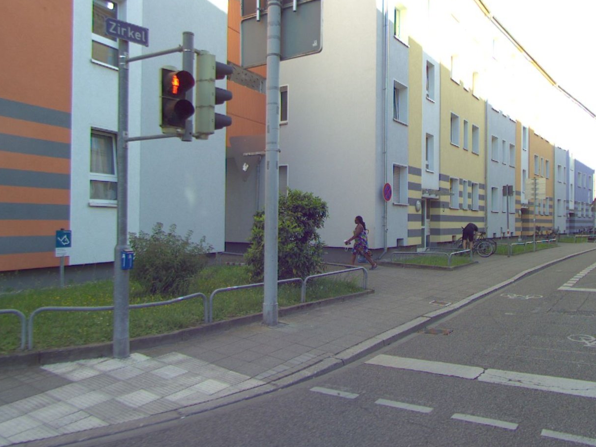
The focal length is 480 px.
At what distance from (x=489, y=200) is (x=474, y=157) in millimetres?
4292

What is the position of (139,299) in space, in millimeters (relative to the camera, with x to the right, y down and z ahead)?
(-2396, 1104, 7530)

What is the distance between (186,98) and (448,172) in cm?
1801

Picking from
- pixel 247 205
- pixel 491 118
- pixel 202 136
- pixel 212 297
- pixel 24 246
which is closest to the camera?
pixel 202 136

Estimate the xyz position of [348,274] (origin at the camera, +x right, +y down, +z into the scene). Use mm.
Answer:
(1290, 1251, 12249)

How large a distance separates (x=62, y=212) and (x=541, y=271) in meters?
13.1

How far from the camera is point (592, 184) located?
5091 centimetres

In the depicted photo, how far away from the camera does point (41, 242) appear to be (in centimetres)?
914

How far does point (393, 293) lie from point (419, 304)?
114 centimetres

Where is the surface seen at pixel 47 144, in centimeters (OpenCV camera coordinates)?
(-463, -141, 921)

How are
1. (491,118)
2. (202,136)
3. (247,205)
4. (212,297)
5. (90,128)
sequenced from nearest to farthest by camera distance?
(202,136)
(212,297)
(90,128)
(247,205)
(491,118)

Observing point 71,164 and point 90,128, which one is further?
point 90,128

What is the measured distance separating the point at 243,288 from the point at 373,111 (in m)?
8.65

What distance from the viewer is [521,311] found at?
27.8ft

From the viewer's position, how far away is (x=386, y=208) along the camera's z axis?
16169mm

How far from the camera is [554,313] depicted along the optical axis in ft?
27.0

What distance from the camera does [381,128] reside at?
1577cm

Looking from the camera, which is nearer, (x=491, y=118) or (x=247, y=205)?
(x=247, y=205)

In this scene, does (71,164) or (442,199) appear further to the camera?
(442,199)

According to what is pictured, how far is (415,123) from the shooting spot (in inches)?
711

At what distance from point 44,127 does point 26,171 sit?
87cm

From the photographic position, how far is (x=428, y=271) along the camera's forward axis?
43.7 ft

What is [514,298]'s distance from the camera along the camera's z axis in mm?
9844
